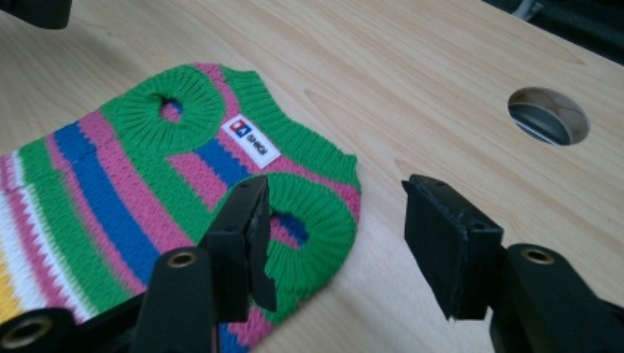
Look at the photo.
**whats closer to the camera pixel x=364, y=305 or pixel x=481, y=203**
Pixel x=364, y=305.

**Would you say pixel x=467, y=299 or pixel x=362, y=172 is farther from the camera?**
Pixel x=362, y=172.

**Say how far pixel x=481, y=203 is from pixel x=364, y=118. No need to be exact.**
Around 8 cm.

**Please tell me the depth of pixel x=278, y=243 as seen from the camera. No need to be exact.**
Around 15 cm.

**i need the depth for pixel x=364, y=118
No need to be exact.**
Around 20 cm.

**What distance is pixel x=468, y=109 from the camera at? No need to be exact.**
Around 21 cm.

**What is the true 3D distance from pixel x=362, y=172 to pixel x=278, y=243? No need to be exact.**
Around 6 cm.

